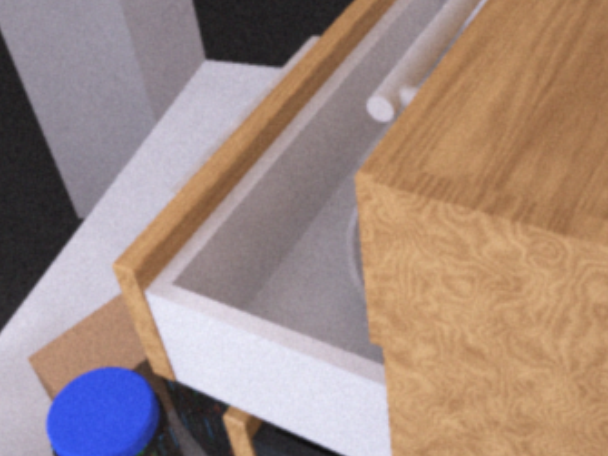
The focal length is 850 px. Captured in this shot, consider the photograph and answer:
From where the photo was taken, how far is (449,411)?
0.874ft

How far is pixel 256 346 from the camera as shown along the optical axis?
0.33 meters

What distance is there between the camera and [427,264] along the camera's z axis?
22.5 centimetres

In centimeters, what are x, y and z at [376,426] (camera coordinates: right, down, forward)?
(2.8, 7.6, 32.6)

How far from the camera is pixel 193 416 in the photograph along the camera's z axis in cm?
63.0

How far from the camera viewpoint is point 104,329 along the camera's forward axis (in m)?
0.68

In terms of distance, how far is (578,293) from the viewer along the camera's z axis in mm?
204

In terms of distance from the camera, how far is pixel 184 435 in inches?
27.06

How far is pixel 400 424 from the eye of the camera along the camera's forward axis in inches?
11.30

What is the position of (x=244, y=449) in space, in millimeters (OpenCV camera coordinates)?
(-29, 106, 402)

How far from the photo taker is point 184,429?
27.21 inches

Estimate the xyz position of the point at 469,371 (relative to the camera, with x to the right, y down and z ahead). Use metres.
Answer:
(0.048, 0.042, 0.247)
